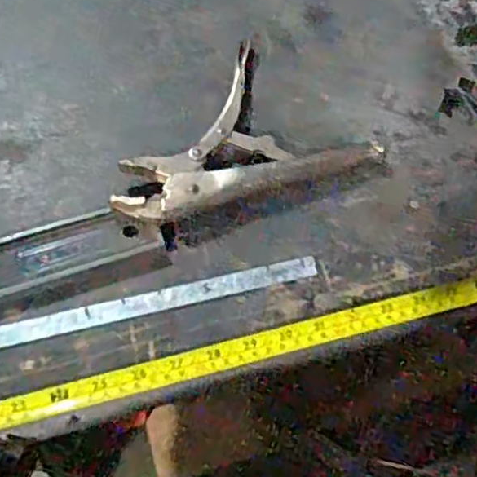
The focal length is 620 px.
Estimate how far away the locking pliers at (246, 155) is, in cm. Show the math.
Edge pixels: (111, 207), (257, 64)
Real size parallel to the image plane ≈ 17.0 cm
Size in pixels = √((257 − 111)² + (207 − 64)²) = 204 px
Depth = focal length × real size / size in pixels = 620 × 17.0 / 204 = 51.7 cm
